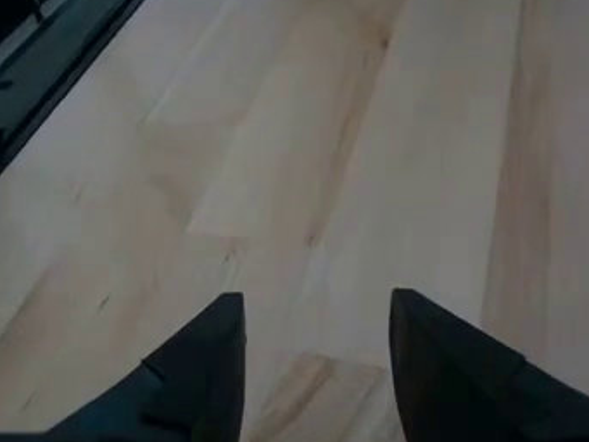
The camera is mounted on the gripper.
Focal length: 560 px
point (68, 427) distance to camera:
0.058 metres.
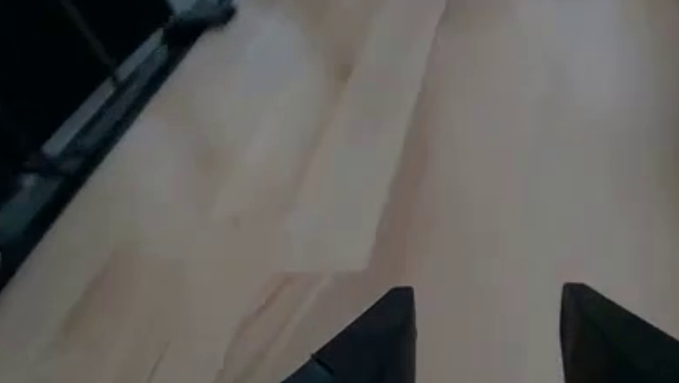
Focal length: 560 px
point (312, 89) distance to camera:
0.322 metres.
